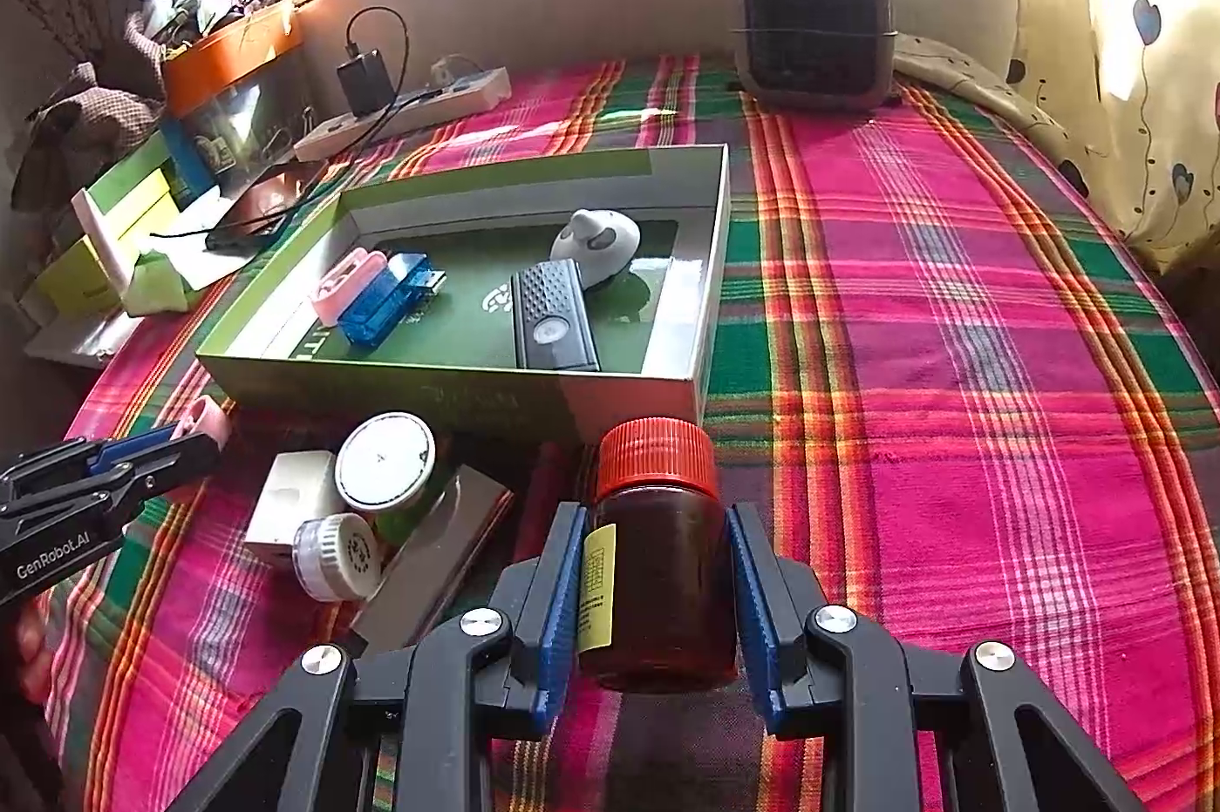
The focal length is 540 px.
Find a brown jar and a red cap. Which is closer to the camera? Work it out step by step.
Brown jar: pixel (656, 627), depth ≈ 8.9 cm
Red cap: pixel (651, 450), depth ≈ 11.4 cm
Compare the depths: 8.9 < 11.4
Answer: brown jar
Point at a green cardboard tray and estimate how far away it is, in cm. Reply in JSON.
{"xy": [481, 222], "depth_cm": 28.4}
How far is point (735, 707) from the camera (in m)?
0.115
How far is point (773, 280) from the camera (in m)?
0.219
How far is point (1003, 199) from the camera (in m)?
0.250
